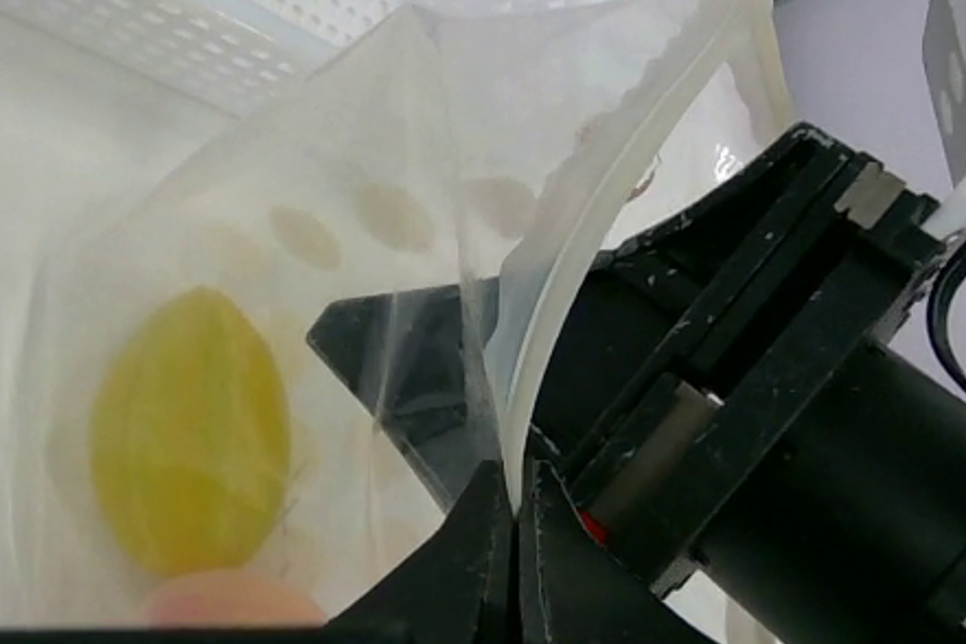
What's the actual width across the yellow fruit located at (189, 417) in cm?

I'd estimate 7.0 cm.

What's the physical length of the yellow fruit located at (189, 417) in cm?

10.3 cm, roughly.

I want to know how far the yellow fruit located at (189, 417) is from the camera. I need it in cm.

Roughly 31.0 cm from the viewpoint.

